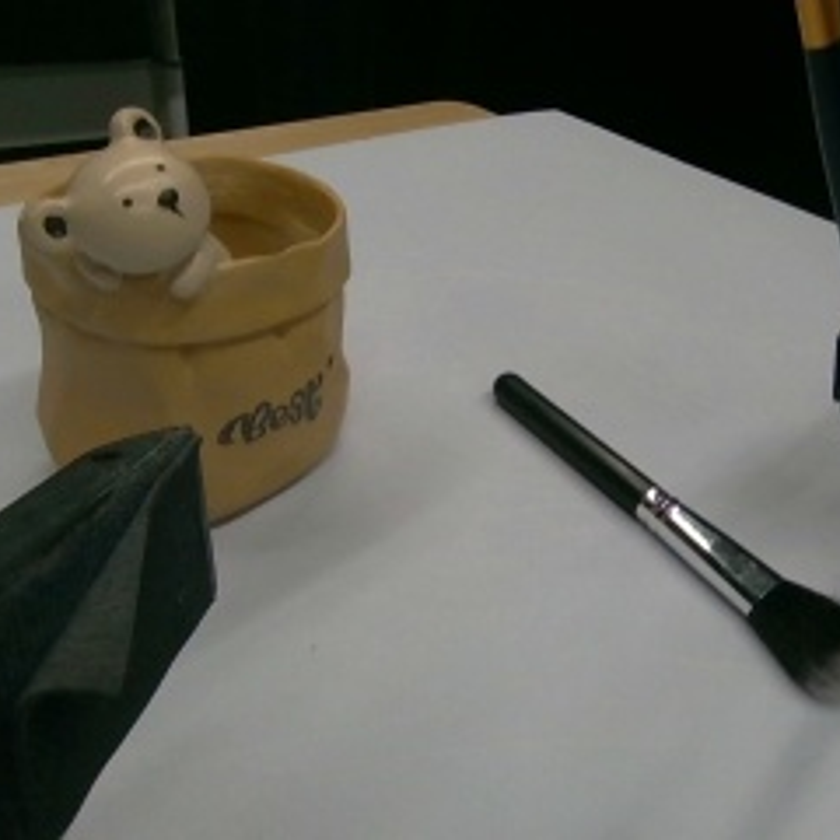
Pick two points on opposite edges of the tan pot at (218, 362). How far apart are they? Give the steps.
Real size ≈ 7.3 cm
Edge pixels: (43, 357), (339, 326)
Size in pixels = √((339 - 43)² + (357 - 326)²) = 298 px
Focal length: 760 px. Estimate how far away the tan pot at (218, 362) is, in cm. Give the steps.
Depth = focal length × real size / size in pixels = 760 × 7.3 / 298 = 18.6 cm
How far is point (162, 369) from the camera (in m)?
0.176
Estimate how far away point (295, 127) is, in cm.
53.5
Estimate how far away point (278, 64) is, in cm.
175.5
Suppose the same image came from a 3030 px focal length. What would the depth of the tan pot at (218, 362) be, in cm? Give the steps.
Depth = focal length × real size / size in pixels = 3030 × 7.3 / 298 = 74.2 cm
